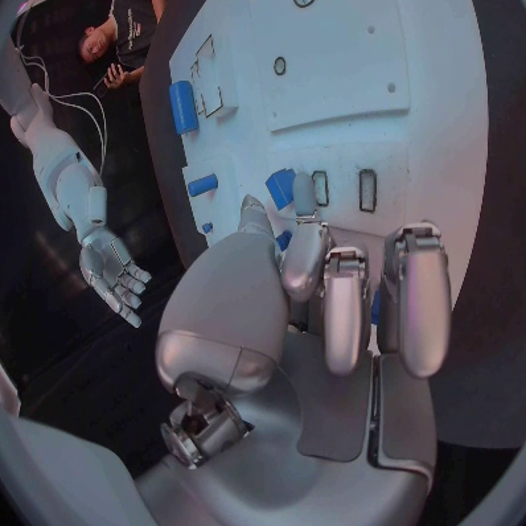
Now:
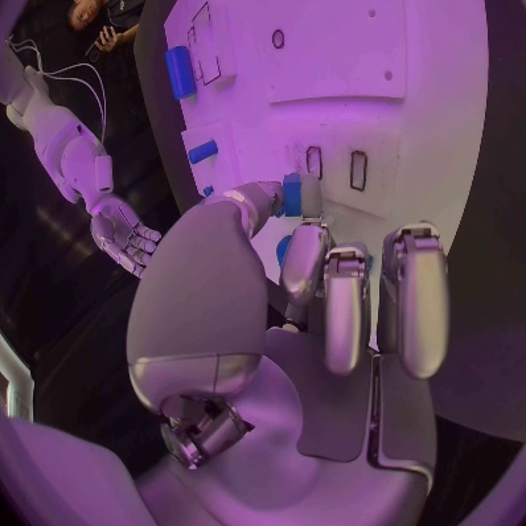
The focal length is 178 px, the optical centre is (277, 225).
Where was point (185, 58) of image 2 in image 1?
[188, 93]
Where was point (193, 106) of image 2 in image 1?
[195, 141]
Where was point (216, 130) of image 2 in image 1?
[217, 163]
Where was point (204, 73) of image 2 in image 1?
[206, 106]
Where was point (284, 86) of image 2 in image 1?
[287, 112]
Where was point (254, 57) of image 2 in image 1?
[256, 87]
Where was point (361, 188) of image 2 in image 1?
[371, 209]
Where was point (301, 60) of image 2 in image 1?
[304, 83]
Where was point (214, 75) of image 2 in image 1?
[216, 107]
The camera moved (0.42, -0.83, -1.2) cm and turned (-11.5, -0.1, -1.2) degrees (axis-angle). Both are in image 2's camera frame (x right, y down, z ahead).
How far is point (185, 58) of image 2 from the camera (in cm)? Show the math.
Match in image 1: (188, 93)
Lens distortion: too large to triangulate
Depth ≈ 18.7 cm
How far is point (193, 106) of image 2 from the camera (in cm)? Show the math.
Match in image 1: (195, 141)
Lens distortion: too large to triangulate
Depth ≈ 24.7 cm
